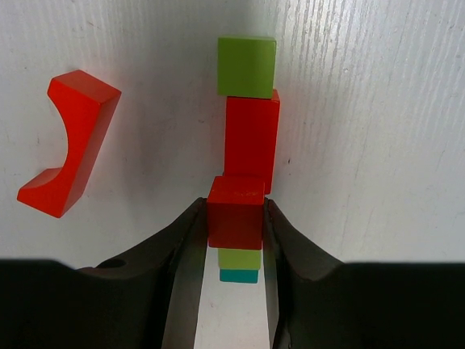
### How far laterally do the gripper fingers have to travel to be aligned with the teal bar located at (227, 275)?
Left 0.008 m

### If the end effector travels 0.02 m straight along where it's pointed, does it stop short of the green bar located at (245, 57)? True or false?
True

### At what distance from the camera does the red cube located at (236, 197) appear?
0.139 m

### To get my fingers lined up with the green bar located at (245, 57), which way and how far do I move sideways?
Right 0.004 m

